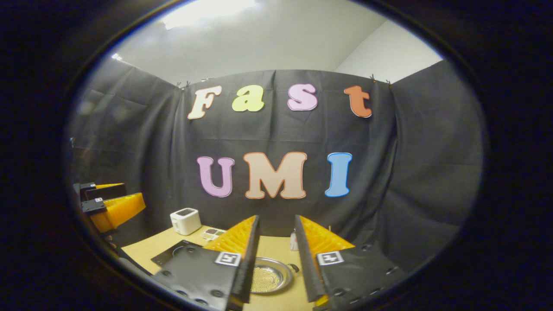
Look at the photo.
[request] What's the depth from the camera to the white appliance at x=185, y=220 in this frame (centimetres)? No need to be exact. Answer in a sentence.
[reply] The z-distance from the camera to the white appliance at x=185, y=220 is 65 centimetres.
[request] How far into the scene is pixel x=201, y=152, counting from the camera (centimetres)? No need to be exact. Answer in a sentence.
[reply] Relative to the camera, pixel x=201, y=152 sits at a depth of 86 centimetres.
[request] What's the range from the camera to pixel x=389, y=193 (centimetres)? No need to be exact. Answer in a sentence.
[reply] Pixel x=389, y=193 is at a depth of 69 centimetres.
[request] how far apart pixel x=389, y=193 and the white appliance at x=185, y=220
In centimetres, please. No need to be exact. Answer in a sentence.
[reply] The Euclidean distance from pixel x=389, y=193 to the white appliance at x=185, y=220 measures 135 centimetres.
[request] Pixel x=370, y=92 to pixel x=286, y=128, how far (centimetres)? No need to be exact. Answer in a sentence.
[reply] The Euclidean distance from pixel x=370, y=92 to pixel x=286, y=128 measures 77 centimetres.
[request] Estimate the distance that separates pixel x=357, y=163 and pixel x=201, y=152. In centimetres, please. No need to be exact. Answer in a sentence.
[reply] The direct distance between pixel x=357, y=163 and pixel x=201, y=152 works out to 104 centimetres.
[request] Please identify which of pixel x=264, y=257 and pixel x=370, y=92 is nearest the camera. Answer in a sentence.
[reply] Looking at pixel x=264, y=257 and pixel x=370, y=92, the camera sits closer to pixel x=264, y=257.
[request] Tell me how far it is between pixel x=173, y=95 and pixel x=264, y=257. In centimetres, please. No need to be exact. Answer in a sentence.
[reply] Pixel x=264, y=257 lies at a distance from pixel x=173, y=95 of about 158 centimetres.
